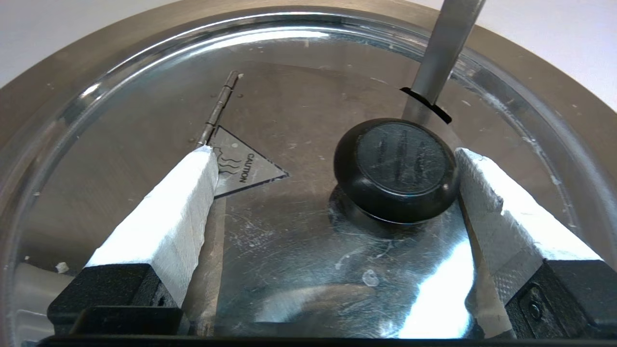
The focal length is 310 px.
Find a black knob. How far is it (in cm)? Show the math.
Location: (395, 164)
Opposite edges: (334, 171), (457, 171)
Size in the image = 457 - 334 = 123 px
Real size: about 4.2 cm
Depth = focal length * real size / size in the image = 310 * 4.2 / 123 = 10.6 cm
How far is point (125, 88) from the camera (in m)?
0.157
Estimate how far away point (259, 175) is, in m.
0.132
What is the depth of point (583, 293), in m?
0.066
